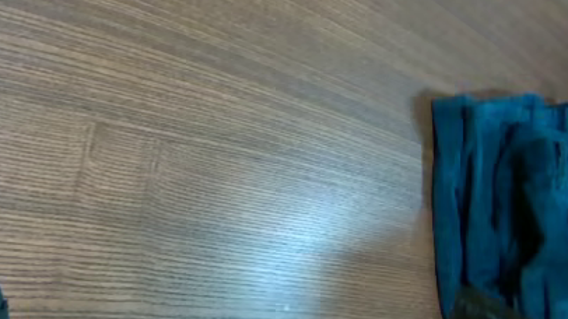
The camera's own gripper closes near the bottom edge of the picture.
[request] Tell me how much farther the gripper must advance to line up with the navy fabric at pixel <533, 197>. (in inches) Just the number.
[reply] 9.9
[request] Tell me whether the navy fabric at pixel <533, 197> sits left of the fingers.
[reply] No.
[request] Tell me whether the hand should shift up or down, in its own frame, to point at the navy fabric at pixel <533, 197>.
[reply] down
